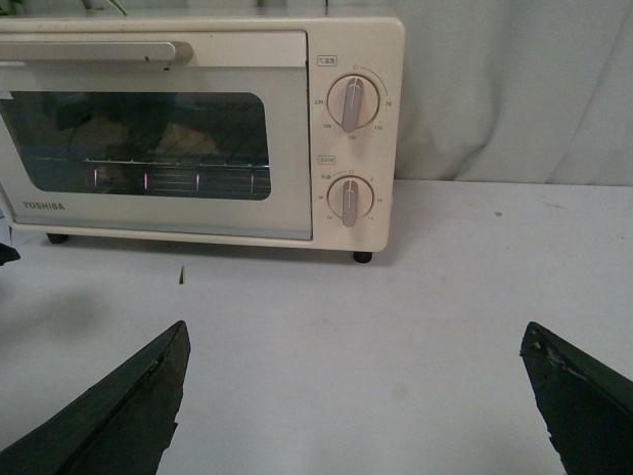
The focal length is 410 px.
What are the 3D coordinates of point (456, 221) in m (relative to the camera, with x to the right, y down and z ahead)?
(0.152, -0.017, 0.442)

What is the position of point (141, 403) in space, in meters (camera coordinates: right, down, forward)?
(-0.033, 0.032, 0.076)

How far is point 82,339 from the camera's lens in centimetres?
30.0

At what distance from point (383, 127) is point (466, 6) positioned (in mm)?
231

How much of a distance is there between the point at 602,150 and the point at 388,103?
360 mm

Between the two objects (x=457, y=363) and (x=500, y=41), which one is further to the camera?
(x=500, y=41)

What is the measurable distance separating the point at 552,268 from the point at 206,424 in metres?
0.324

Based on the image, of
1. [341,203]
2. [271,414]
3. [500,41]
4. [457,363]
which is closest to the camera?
[271,414]

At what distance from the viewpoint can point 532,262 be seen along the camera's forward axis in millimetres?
382

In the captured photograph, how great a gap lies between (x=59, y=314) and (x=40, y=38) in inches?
8.10

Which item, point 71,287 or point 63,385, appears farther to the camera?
point 71,287

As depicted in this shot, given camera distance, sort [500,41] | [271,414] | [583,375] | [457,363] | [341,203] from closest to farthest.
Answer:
[583,375]
[271,414]
[457,363]
[341,203]
[500,41]

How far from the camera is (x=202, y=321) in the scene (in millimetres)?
314

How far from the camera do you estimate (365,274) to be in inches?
14.31

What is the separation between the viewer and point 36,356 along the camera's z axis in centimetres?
28.6

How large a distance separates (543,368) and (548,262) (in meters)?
0.337

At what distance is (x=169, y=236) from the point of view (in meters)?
0.362

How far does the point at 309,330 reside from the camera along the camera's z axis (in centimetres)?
30.8

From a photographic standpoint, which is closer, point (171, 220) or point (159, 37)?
point (159, 37)

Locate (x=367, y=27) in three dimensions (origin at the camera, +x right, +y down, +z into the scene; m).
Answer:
(0.032, -0.132, 0.256)

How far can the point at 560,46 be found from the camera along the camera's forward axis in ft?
1.389

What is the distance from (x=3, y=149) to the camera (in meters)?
0.345

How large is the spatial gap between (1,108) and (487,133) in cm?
48.4
